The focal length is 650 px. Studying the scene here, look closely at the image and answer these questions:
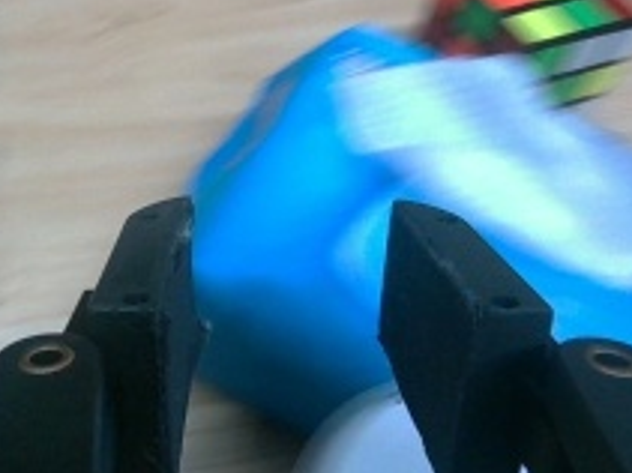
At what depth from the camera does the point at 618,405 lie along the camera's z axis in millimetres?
66

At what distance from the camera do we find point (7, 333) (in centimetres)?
19.5

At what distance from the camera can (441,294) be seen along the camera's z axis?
85 millimetres

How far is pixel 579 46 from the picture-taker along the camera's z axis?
0.784ft

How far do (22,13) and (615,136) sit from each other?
26.6 cm

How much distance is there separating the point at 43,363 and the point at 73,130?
0.648 ft

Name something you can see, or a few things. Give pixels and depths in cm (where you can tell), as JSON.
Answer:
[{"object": "white tissue", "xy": [555, 175]}, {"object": "blue wipes pack", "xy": [301, 291], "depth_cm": 16.0}]

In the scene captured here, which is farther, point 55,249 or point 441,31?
point 441,31

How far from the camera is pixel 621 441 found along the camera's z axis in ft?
0.199

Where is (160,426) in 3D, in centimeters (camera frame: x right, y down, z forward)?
(-1.9, 2.3, 7.6)

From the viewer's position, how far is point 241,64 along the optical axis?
0.283 m

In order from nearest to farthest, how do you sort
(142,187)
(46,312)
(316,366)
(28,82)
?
(316,366) < (46,312) < (142,187) < (28,82)

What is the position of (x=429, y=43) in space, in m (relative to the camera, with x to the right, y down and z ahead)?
(0.046, -0.081, 0.279)

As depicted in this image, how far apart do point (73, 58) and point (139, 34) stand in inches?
1.27

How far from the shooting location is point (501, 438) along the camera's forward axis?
81 mm

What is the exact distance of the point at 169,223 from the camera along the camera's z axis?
0.096m

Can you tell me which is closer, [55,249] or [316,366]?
[316,366]

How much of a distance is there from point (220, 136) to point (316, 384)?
0.416ft
